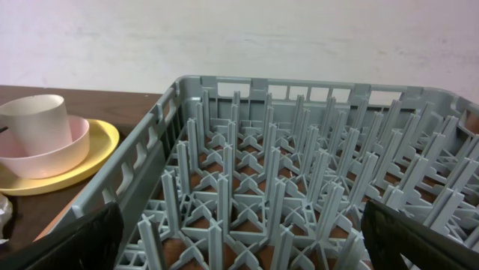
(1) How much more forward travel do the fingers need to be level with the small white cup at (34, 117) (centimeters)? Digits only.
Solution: 22.3
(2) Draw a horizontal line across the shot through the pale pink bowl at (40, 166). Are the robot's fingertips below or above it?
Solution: below
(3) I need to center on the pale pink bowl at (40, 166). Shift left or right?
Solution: left
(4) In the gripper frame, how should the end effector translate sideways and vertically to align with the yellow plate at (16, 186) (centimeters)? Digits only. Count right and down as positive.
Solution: -28.9, 12.1
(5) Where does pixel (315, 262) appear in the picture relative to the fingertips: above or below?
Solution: below
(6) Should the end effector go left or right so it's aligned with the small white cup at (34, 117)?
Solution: left
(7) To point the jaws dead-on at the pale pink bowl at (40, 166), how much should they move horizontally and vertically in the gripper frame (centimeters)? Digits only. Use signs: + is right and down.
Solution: -26.0, 9.9
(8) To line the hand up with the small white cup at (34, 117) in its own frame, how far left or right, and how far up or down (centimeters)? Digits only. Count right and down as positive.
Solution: -26.9, 4.0
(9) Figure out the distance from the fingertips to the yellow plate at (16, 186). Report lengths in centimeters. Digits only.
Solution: 36.2
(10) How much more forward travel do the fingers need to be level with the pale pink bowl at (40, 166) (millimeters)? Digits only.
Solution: 197
